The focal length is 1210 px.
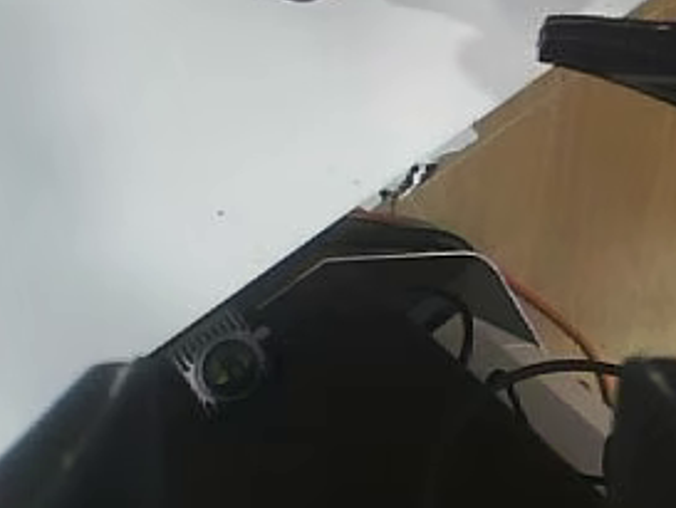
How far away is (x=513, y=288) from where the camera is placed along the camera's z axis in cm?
127.3

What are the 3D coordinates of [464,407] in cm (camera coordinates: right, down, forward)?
(8.3, 9.9, 80.9)

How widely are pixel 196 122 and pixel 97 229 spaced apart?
4.2 cm

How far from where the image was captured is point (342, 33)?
372 millimetres

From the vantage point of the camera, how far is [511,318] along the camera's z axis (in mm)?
1137

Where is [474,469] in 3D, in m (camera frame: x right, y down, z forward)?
(0.084, 0.131, 0.764)

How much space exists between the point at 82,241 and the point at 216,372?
1.539 feet

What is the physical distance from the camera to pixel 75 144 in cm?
34.2

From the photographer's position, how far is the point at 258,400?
0.775 m

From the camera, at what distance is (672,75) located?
11.33 inches

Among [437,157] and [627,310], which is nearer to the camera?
[437,157]

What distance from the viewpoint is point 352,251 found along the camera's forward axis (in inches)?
43.03

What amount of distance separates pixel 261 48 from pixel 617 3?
0.131 m

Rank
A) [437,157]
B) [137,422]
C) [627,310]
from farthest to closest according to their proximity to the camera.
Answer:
[627,310] > [437,157] > [137,422]

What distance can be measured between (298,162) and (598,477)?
0.519 metres

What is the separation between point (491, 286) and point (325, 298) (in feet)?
0.675

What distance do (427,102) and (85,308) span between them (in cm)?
12.3

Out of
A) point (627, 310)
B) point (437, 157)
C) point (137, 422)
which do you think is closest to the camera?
point (137, 422)

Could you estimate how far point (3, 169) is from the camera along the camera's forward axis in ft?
1.101

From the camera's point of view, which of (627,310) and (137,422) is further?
(627,310)

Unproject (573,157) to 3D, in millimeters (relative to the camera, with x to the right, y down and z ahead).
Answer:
(250, -102, 1286)

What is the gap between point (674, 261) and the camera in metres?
1.354
